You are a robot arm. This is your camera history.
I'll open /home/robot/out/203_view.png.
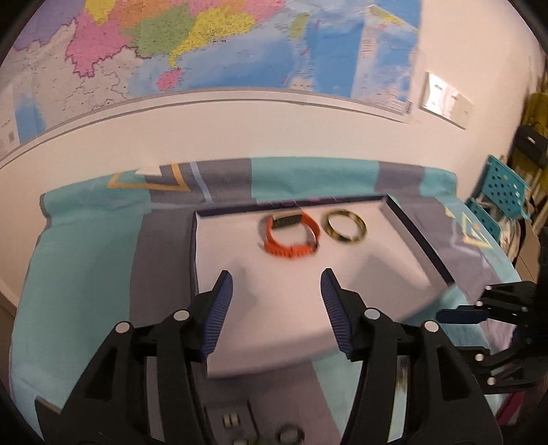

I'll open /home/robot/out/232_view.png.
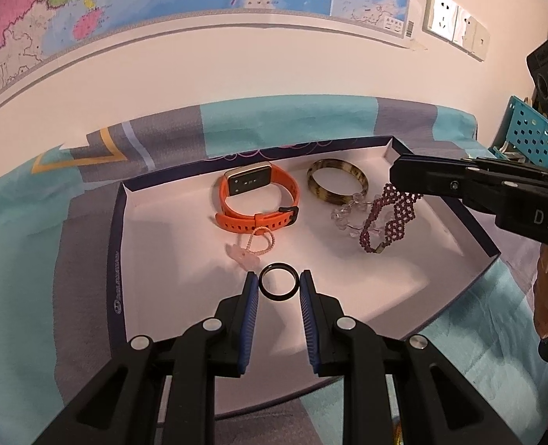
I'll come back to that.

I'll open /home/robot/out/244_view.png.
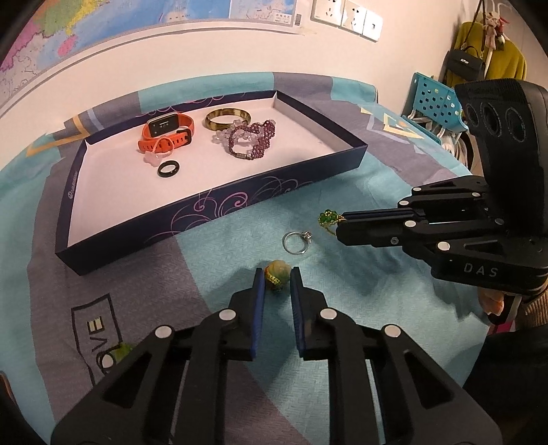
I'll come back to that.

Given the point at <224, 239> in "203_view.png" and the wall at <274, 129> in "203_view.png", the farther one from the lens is the wall at <274, 129> in "203_view.png".
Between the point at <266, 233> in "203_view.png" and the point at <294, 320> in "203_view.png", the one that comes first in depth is the point at <294, 320> in "203_view.png".
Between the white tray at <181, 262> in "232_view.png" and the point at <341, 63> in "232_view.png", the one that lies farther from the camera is the point at <341, 63> in "232_view.png".
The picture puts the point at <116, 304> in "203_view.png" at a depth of 165 mm.
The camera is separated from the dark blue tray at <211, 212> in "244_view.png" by 146 mm.
